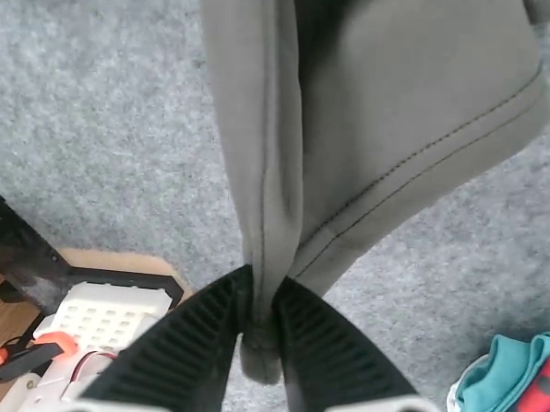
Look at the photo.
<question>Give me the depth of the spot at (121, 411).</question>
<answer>The depth is 7.3 centimeters.</answer>
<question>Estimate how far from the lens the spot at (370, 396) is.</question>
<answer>8.1 centimeters or so.</answer>
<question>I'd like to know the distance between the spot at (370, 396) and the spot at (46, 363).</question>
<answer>I get 23.7 centimeters.</answer>
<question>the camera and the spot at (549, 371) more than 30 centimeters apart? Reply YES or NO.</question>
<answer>NO</answer>
